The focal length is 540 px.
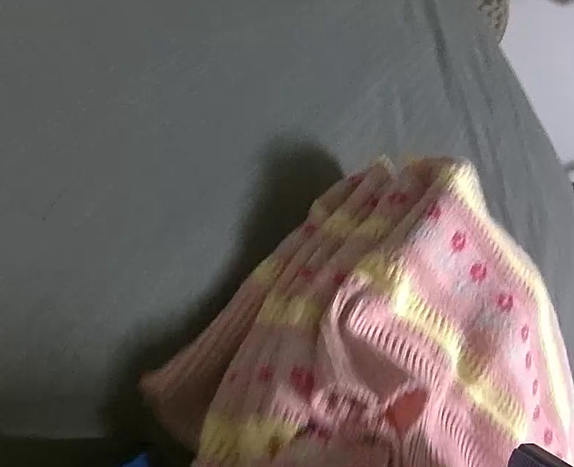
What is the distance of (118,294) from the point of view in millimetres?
154

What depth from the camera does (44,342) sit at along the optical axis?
0.437 ft

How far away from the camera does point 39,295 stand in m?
0.14

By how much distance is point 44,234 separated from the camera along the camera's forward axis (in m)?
0.14

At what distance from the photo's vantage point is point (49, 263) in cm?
14.1

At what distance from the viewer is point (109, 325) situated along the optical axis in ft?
0.49

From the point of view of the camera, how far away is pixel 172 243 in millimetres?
174

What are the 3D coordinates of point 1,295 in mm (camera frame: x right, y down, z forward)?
(-76, 14, 128)

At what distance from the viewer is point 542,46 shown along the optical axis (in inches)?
59.03

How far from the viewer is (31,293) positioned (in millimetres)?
135
